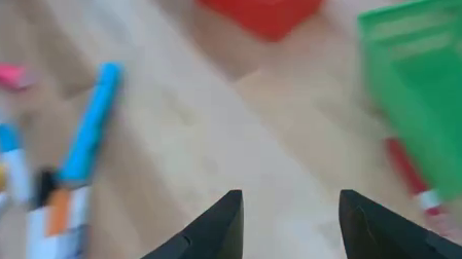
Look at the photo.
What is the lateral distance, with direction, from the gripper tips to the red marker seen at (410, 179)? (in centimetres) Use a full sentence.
The lateral shift required before the jaws line up with the red marker seen at (410, 179) is 9.7 centimetres right.
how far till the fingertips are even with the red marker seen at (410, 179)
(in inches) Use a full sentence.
Along the gripper's pointing direction, the red marker seen at (410, 179) lies ahead of the fingertips by 4.6 inches.
